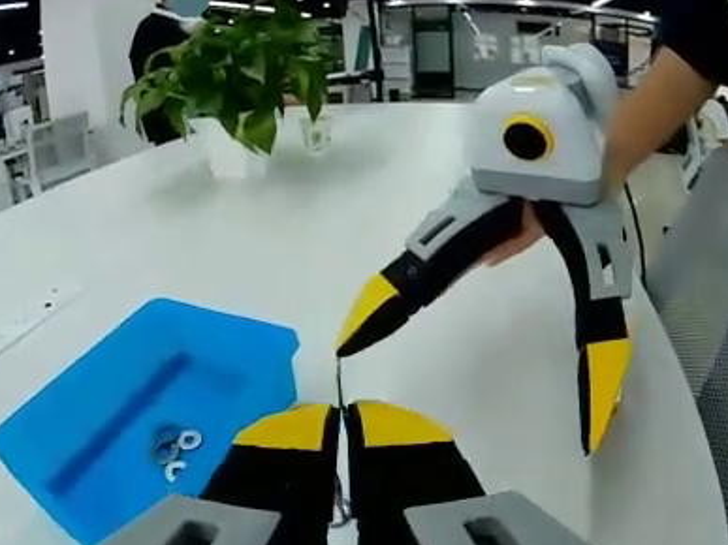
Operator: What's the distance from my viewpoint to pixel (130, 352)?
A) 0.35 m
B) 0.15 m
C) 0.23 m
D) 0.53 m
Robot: C
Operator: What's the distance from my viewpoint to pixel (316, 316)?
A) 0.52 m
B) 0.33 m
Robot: B
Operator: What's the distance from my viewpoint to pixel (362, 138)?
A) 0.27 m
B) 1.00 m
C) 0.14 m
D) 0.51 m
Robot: B
